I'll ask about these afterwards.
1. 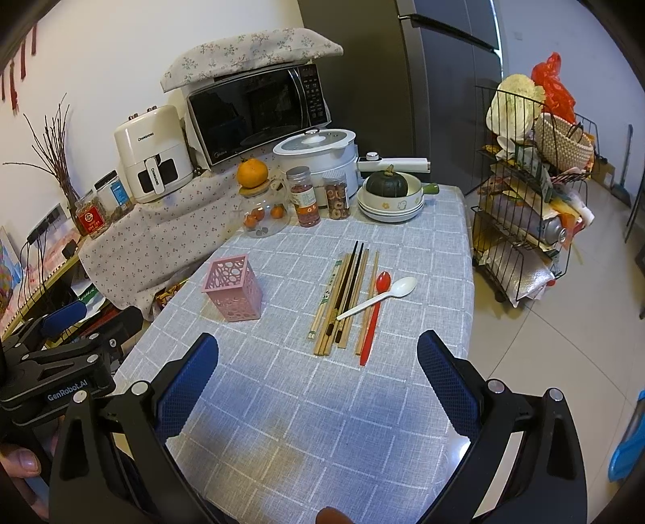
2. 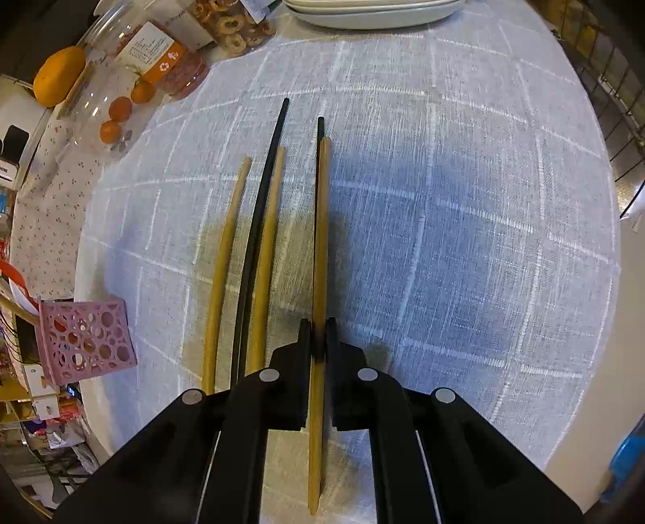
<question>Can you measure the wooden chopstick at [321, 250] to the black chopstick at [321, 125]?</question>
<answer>approximately 7.9 cm</answer>
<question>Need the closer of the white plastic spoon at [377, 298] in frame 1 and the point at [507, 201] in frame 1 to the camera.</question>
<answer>the white plastic spoon at [377, 298] in frame 1</answer>
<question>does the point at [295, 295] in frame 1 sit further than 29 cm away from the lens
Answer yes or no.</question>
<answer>yes</answer>
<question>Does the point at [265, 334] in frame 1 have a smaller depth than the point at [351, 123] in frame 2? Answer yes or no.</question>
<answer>no</answer>
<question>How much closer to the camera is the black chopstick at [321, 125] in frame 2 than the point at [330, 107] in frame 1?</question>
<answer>79.8 cm</answer>
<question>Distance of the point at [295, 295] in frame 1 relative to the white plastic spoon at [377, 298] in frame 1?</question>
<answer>approximately 15.5 cm</answer>
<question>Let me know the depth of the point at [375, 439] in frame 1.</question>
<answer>approximately 25.7 cm</answer>
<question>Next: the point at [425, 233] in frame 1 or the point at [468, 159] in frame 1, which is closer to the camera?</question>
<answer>the point at [425, 233] in frame 1</answer>
